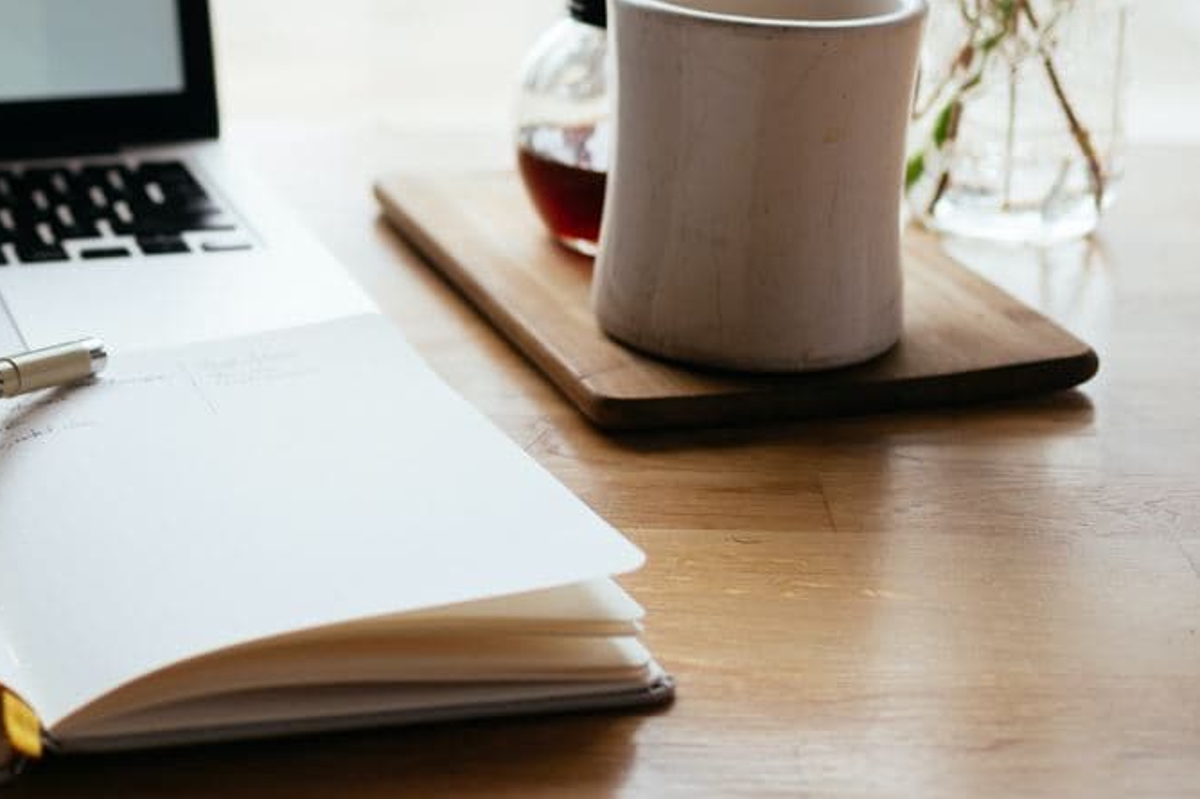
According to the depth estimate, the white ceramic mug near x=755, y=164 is 34.4 inches from the camera.
